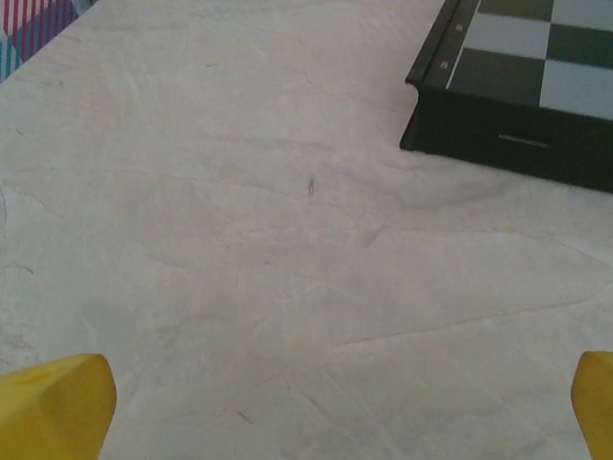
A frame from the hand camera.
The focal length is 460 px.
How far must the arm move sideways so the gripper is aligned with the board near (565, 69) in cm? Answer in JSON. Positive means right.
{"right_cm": 10.8}
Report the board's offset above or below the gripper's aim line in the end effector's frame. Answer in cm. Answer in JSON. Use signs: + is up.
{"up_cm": 3.7}
